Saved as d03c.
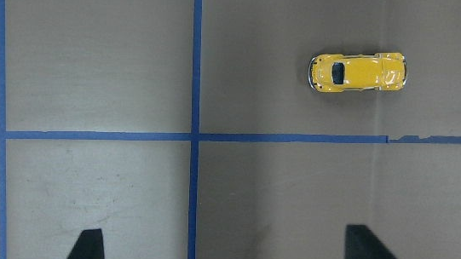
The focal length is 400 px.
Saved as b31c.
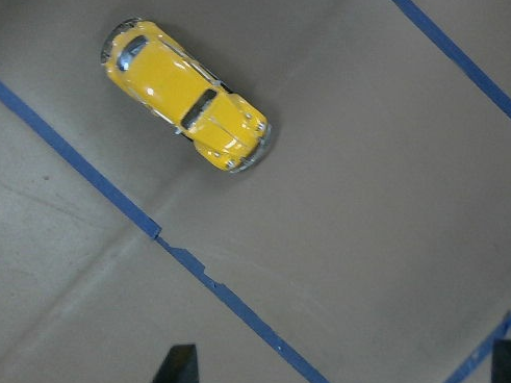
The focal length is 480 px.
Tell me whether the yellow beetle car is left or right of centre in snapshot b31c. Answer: left
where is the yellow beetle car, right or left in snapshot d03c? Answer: right
